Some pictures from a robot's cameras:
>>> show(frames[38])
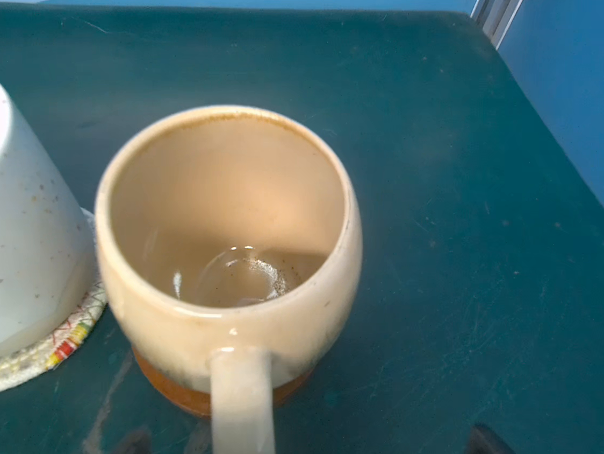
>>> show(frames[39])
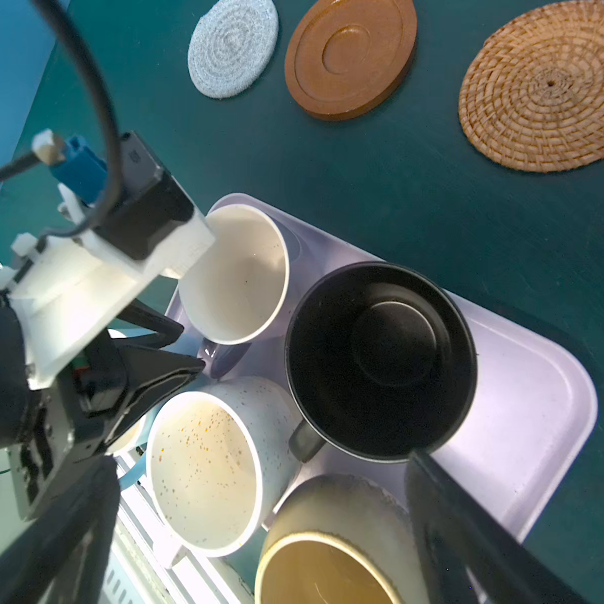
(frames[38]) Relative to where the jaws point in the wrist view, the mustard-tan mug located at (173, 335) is 17 mm up.
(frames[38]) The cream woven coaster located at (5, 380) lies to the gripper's left.
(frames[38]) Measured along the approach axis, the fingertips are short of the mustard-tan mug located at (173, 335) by 21 mm.
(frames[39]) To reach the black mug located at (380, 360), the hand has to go right.
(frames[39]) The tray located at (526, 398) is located 213 mm from the end effector's fingertips.
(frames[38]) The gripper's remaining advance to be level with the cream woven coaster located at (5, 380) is 66 mm.
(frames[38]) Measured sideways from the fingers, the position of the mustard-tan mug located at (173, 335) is 35 mm to the left.
